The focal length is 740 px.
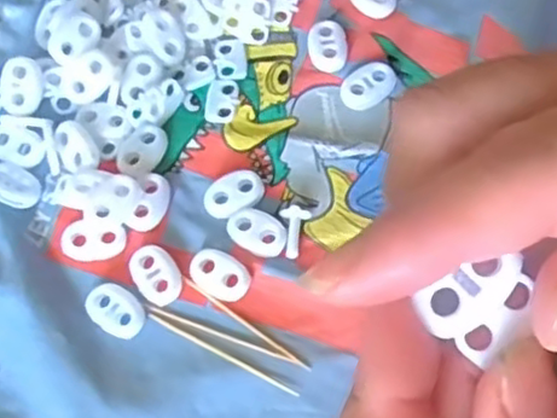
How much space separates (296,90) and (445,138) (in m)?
0.167

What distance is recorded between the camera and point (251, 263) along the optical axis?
26.5cm

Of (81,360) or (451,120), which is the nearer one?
(451,120)

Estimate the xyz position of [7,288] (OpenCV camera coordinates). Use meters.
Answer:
(-0.094, 0.028, 0.263)

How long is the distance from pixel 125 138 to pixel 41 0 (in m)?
0.078

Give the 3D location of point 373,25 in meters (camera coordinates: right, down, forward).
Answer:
(0.039, -0.074, 0.299)

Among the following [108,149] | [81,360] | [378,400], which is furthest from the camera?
[108,149]

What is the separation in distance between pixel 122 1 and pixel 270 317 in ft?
0.473

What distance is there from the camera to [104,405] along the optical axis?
0.820ft

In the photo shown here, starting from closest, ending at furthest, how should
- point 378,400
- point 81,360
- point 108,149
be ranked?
point 378,400
point 81,360
point 108,149

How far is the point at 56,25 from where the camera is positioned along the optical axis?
0.978ft

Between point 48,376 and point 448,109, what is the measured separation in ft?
0.590

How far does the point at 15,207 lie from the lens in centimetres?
28.1

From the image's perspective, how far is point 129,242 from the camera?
0.274 m

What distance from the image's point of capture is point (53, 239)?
0.278m

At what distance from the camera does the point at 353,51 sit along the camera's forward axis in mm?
296

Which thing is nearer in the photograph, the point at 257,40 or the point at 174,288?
the point at 174,288

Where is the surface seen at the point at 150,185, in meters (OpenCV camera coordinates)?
(-0.047, -0.009, 0.279)

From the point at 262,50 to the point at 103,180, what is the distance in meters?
0.083

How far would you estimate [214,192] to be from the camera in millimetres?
276

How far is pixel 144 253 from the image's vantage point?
0.879ft

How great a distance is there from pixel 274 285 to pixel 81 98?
0.107 metres
